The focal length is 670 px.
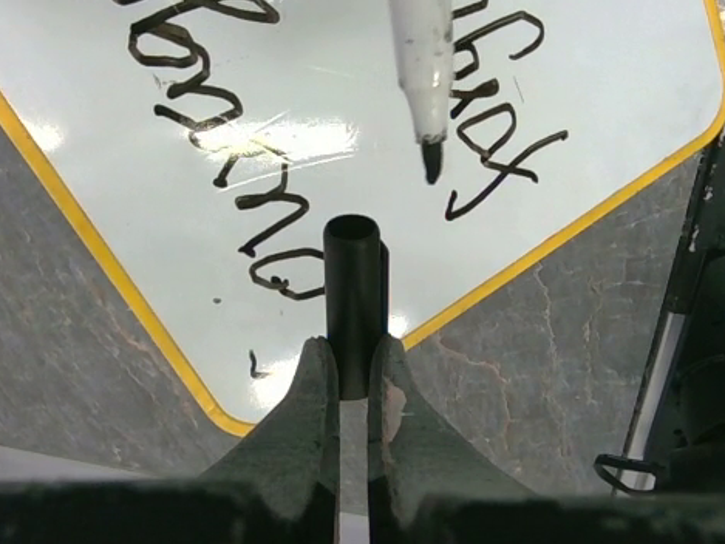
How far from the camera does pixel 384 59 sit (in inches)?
9.65

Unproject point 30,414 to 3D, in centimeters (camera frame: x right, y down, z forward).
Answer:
(-33.6, 14.4, 67.6)

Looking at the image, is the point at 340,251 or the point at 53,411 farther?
the point at 53,411

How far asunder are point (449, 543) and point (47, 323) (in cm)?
62.3

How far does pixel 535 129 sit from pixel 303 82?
3.99 inches

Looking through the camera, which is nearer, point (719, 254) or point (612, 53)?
point (612, 53)

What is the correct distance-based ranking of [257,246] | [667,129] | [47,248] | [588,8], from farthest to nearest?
1. [47,248]
2. [667,129]
3. [588,8]
4. [257,246]

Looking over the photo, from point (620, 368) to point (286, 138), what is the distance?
330mm

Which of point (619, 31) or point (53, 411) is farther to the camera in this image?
point (53, 411)

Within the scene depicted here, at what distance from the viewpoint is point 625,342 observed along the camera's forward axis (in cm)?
45.4

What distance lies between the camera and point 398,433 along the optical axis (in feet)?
0.295

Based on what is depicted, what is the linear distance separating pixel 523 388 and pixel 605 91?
10.72 inches

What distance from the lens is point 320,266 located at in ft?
0.842

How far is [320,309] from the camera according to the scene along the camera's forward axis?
261 millimetres

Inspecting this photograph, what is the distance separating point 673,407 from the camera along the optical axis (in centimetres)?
46.8

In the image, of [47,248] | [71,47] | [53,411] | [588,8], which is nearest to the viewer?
[71,47]

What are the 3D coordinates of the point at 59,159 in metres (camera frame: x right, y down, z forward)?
(-0.098, -0.036, 0.215)

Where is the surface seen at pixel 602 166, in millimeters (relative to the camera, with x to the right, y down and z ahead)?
(106, -47, 294)

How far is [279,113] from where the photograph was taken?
0.775ft

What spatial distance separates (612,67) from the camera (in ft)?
0.927

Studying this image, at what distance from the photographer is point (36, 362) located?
62.4 cm

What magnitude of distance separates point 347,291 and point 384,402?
33mm

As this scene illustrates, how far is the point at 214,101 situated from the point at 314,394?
151 mm
